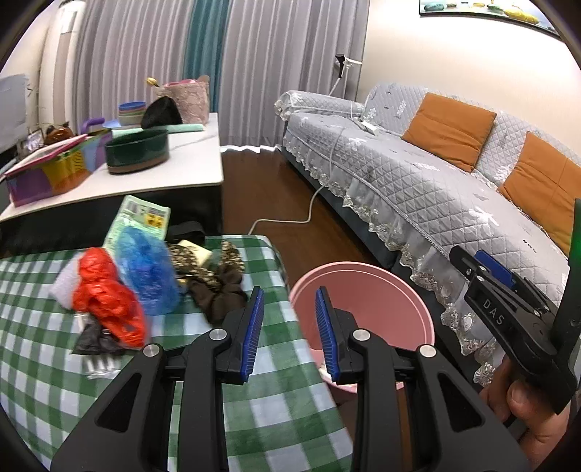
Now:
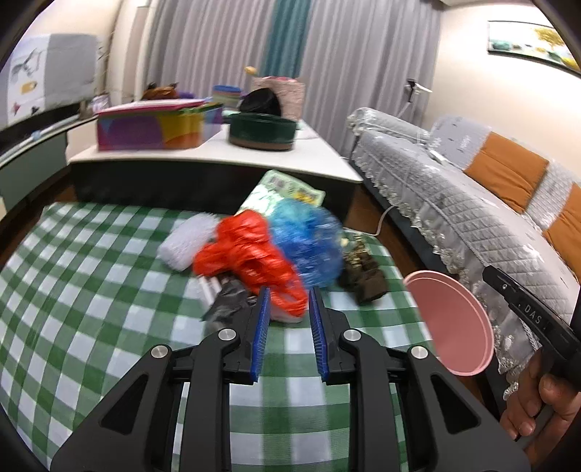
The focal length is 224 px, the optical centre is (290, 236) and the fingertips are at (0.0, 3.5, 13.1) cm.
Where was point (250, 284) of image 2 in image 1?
[99, 318]
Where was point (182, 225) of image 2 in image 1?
[67, 267]
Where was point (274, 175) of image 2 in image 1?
[129, 201]
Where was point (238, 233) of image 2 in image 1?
[82, 274]
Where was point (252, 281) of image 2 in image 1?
[100, 316]
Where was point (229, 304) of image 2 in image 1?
[86, 339]
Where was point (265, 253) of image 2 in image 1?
[99, 290]
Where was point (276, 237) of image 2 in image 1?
[125, 267]
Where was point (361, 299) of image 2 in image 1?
[212, 320]
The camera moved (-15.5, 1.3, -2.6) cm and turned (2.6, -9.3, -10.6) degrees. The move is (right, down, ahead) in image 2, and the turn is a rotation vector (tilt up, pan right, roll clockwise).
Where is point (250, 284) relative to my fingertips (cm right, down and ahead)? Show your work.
Same point in image 1: (99, 318)
Lens distortion: too large to triangulate
Depth by eye: about 22.3 cm
Right of the camera: about -4.2 cm
Down from the camera: about 4.8 cm
From the fingertips = (right, down, depth) - fingertips = (-4.2, 4.8, 22.3) - (0.0, 3.5, 13.1) = (-4.2, 1.3, 9.2) cm
Between the fingers? no
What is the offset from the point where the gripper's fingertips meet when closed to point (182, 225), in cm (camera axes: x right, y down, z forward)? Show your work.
Same point in image 1: (67, 267)
Lens distortion: too large to triangulate
Depth by eye: about 27.0 cm
Right of the camera: about -14.2 cm
Down from the camera: about -1.5 cm
From the fingertips = (right, down, depth) - fingertips = (-14.2, -1.5, 27.0) - (0.0, 3.5, 13.1) = (-14.2, -5.0, 13.9) cm
Between the fingers? no
